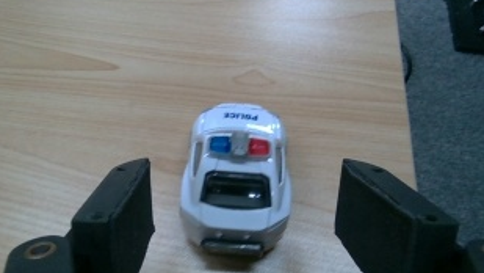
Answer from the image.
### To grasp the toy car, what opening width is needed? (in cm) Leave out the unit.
4

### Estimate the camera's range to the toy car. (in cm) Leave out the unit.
12

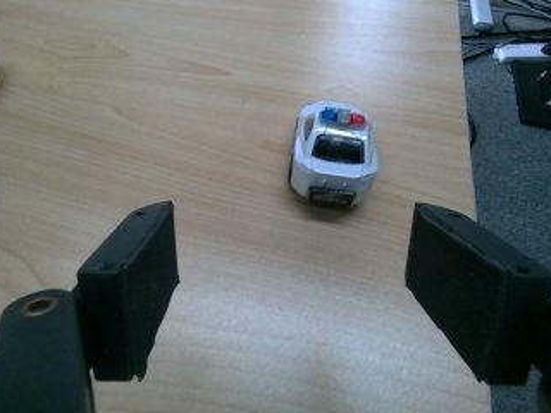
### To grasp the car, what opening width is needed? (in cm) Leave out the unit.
4

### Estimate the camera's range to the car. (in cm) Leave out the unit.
17

